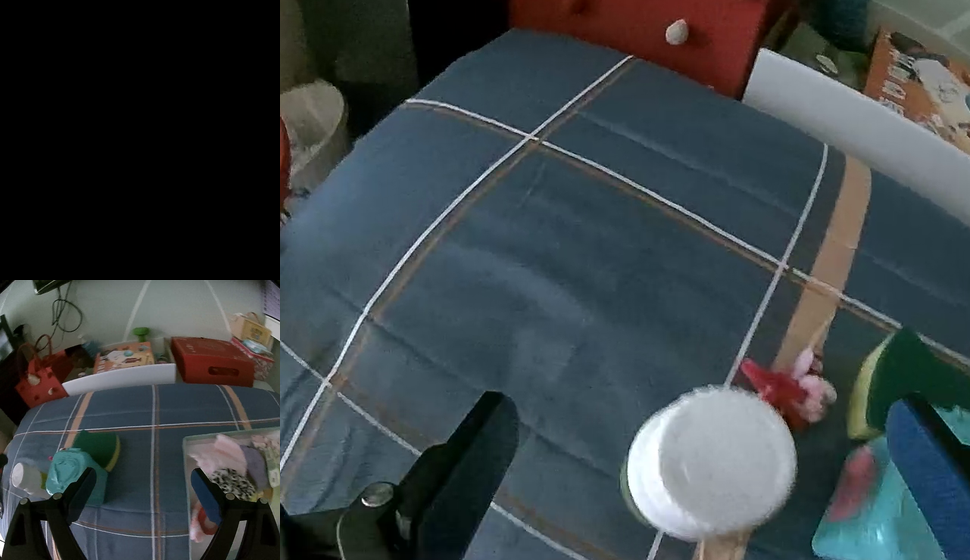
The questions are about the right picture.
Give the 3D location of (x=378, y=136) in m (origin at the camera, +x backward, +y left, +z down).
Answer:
(-0.334, 0.208, -0.114)

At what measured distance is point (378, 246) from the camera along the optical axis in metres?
0.276

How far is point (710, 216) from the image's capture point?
1.038ft

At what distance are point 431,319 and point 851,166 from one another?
354 mm

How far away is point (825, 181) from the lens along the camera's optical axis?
35.2 centimetres

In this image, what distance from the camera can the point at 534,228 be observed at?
0.294 metres

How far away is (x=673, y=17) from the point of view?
41.1 cm

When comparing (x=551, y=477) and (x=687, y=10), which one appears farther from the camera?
(x=687, y=10)

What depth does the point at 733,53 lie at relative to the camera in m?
0.405

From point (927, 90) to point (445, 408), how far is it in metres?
0.548

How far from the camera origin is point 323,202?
0.971ft

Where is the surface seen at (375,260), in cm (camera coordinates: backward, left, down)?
(-27.0, 16.2, -1.1)

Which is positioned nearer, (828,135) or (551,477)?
(551,477)

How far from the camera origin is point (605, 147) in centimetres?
33.8

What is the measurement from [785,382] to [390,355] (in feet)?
0.734

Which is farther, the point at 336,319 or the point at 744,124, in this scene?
the point at 744,124

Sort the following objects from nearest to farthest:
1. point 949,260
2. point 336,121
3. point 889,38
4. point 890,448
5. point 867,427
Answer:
1. point 890,448
2. point 867,427
3. point 949,260
4. point 889,38
5. point 336,121

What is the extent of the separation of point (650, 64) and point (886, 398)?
1.158ft

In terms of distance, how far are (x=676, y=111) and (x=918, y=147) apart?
0.233 meters

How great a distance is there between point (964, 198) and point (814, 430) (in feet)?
0.994

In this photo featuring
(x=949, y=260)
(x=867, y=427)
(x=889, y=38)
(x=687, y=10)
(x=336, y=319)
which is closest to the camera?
(x=867, y=427)

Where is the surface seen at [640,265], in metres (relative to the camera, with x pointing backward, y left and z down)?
(-0.290, -0.009, -0.009)

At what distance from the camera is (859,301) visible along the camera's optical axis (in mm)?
294
